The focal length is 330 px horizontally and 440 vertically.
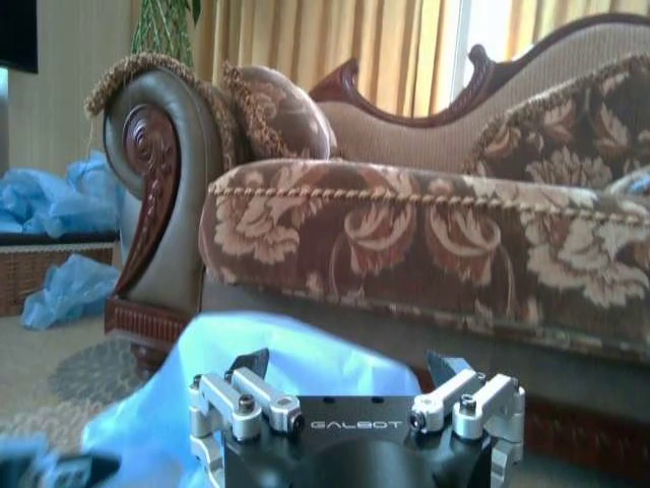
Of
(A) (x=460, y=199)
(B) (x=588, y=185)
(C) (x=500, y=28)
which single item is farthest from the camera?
(C) (x=500, y=28)

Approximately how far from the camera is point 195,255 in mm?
796

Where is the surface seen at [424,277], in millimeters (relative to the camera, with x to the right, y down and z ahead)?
(177, 37, 610)

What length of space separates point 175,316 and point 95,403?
0.222 m

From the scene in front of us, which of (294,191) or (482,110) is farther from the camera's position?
(482,110)

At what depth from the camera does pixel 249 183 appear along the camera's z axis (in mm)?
699

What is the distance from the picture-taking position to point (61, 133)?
206.9 centimetres

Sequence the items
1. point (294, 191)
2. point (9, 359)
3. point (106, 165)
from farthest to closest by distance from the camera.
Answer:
point (106, 165) → point (9, 359) → point (294, 191)

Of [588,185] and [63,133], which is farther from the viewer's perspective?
[63,133]

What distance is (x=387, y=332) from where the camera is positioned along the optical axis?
713mm

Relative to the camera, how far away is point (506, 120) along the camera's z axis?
1179mm

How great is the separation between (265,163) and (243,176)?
55 millimetres

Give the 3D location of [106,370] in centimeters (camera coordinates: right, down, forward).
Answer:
(-60.2, 24.5, 88.6)

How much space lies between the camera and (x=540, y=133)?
3.743ft

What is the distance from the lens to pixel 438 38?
200.4cm

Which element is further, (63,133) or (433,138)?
(63,133)

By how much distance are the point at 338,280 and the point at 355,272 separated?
0.116 ft

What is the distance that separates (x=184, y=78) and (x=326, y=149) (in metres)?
0.402

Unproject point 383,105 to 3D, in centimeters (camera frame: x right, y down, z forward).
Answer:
(35.9, -70.4, 213.9)

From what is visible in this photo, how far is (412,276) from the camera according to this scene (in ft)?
2.016

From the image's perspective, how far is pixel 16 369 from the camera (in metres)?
0.848

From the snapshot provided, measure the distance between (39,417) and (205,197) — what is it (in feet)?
1.630

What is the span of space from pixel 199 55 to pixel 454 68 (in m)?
1.761
